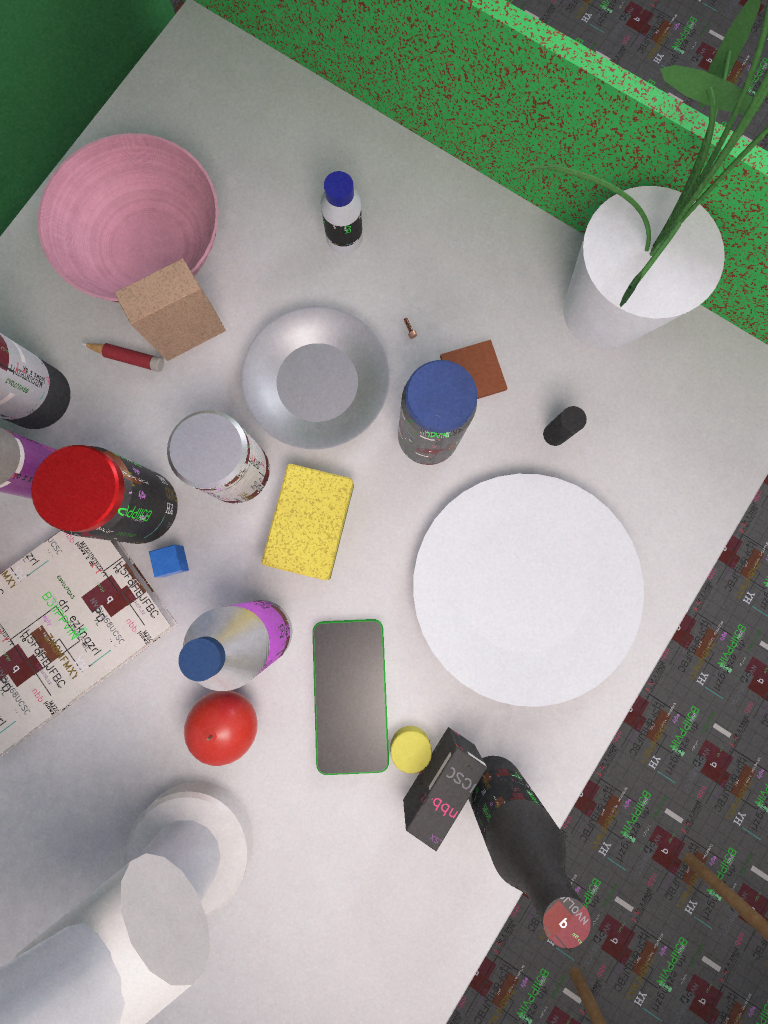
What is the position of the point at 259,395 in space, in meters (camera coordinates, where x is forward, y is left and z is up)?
(0.613, 0.137, 0.128)

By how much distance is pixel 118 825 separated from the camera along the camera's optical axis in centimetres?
57.5

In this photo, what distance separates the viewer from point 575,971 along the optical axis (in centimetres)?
129.6

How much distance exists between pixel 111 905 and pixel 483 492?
0.463 m

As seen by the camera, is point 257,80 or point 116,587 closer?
point 116,587

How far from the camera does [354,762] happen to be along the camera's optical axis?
22.61 inches

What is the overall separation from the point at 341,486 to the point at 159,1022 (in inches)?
22.21

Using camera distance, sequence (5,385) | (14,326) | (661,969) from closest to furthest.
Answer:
(5,385) < (14,326) < (661,969)

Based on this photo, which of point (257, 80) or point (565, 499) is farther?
point (257, 80)

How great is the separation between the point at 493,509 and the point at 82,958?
48.5 centimetres

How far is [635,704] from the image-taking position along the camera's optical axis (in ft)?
4.527

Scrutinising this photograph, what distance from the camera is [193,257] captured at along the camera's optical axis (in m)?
0.637

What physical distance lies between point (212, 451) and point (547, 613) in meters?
0.380

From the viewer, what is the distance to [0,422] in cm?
62.4

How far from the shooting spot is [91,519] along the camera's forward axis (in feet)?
1.553

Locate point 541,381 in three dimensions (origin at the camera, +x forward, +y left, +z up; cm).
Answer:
(63.0, -17.8, 14.8)

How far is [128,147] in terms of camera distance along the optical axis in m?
0.611
